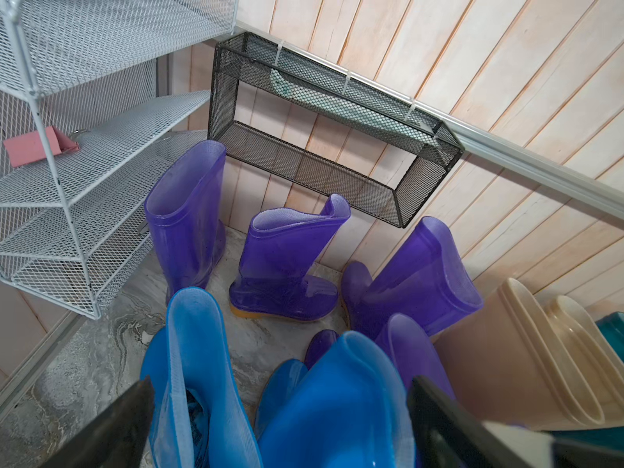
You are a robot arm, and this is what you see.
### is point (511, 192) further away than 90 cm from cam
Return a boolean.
false

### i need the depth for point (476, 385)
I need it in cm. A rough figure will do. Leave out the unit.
39

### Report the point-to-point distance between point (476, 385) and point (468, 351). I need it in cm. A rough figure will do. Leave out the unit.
4

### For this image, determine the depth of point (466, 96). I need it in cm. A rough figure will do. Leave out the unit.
46

